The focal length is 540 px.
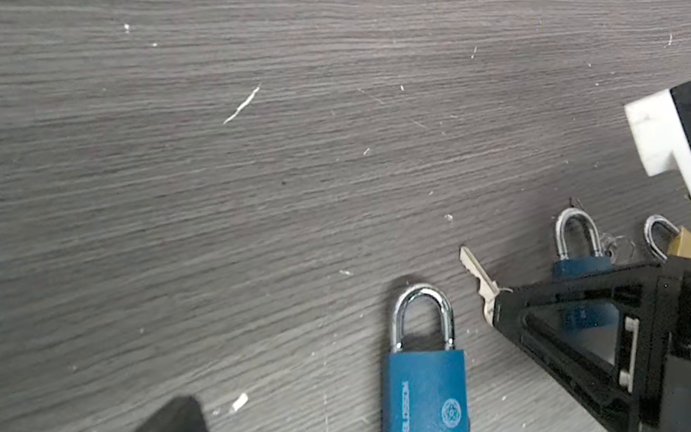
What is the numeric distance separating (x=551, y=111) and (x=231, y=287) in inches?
8.32

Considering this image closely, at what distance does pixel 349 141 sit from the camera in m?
0.272

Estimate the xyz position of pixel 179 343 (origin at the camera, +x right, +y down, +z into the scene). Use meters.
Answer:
(-0.059, 0.043, 0.230)

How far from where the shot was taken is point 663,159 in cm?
20.2

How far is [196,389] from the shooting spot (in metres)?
0.228

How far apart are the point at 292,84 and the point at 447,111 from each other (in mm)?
87

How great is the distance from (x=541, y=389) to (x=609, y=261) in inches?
3.00

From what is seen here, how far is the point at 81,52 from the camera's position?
245 mm

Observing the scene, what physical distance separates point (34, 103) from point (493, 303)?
0.691 ft

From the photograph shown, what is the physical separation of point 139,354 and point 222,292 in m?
0.034

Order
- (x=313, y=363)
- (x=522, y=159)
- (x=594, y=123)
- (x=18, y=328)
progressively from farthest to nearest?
1. (x=594, y=123)
2. (x=522, y=159)
3. (x=313, y=363)
4. (x=18, y=328)

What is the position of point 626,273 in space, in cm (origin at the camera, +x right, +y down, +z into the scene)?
(11.9, 2.4, 21.3)

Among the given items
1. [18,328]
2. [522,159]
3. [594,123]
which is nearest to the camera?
[18,328]

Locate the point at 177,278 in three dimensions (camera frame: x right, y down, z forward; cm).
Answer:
(-6.2, 2.1, 23.5)

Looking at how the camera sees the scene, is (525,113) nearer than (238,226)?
No

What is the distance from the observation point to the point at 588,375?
22.8 cm

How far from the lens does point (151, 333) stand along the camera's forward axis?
229mm

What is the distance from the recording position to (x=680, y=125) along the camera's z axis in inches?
7.73

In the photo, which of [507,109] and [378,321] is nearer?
[378,321]

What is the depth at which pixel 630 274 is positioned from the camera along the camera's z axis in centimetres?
21.2

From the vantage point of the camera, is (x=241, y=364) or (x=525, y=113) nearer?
(x=241, y=364)

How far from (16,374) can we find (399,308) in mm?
137

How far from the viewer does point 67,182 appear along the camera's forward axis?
0.232m
